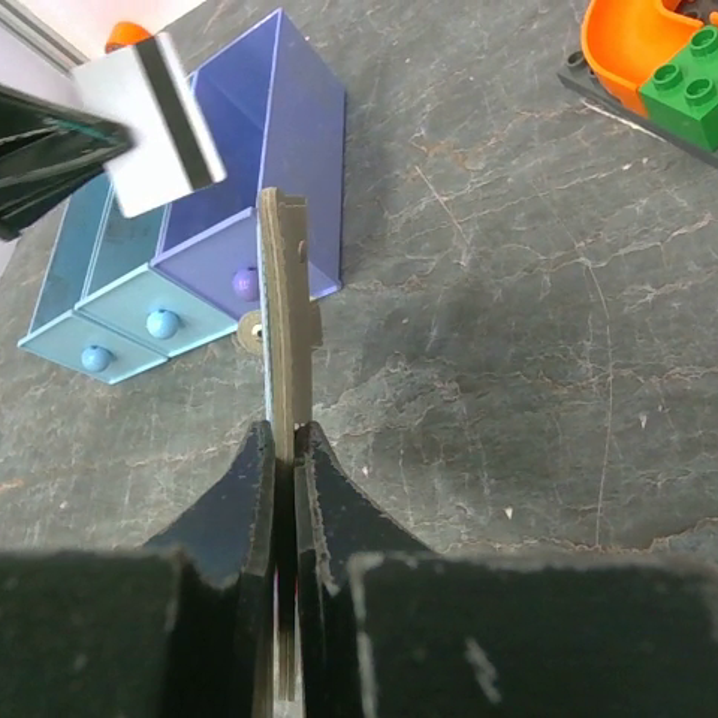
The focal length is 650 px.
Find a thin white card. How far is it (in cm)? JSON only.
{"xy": [150, 127], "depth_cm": 32.2}
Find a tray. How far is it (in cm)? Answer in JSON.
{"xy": [298, 165], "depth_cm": 35.2}
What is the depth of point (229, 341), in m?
0.408
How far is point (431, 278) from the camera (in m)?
0.315
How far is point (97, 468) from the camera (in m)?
0.452
